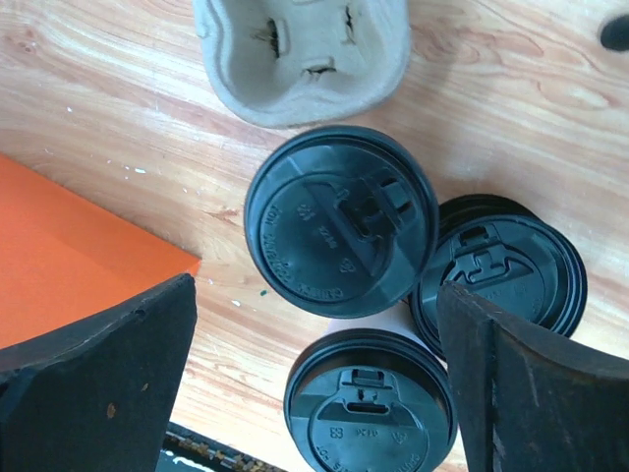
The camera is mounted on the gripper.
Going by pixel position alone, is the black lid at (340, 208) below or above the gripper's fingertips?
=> above
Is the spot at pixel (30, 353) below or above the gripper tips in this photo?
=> below
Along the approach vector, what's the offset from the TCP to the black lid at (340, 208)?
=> 0.036 metres
